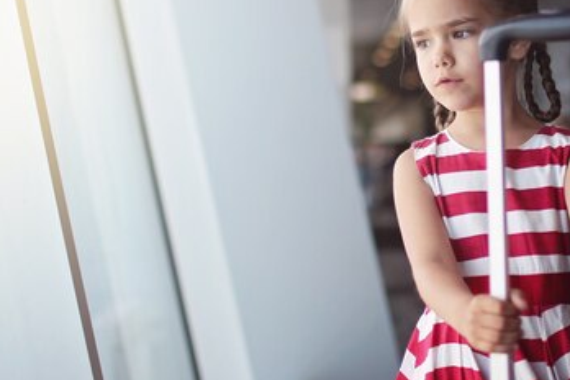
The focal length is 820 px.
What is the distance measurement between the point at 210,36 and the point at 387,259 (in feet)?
19.0

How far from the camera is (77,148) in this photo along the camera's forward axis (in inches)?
82.7

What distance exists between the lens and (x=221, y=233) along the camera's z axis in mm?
2760

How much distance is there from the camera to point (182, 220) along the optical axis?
2.83 meters

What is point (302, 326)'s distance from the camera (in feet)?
9.37

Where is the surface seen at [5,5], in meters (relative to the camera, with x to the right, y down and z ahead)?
(-0.56, -0.37, 1.64)

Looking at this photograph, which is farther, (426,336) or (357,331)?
(357,331)

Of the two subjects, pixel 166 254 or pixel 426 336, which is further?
pixel 166 254

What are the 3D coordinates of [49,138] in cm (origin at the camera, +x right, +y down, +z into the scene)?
(-48, -11, 168)

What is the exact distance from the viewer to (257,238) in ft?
9.12

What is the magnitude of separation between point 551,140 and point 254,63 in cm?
157

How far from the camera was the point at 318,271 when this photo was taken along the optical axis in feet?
9.36

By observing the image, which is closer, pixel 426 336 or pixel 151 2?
pixel 426 336

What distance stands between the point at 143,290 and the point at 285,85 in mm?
805

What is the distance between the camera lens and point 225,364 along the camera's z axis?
2.92 m

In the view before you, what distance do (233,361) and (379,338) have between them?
52cm

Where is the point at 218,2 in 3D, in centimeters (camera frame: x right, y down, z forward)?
(-21, -61, 261)

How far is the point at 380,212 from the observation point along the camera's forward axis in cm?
1186

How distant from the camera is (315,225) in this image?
2815mm

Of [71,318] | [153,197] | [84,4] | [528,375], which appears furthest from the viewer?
[153,197]

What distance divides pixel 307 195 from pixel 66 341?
1.25 meters

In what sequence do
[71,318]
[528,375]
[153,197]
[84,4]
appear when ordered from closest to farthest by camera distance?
[528,375]
[71,318]
[84,4]
[153,197]

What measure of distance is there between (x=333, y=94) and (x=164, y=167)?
0.64 metres
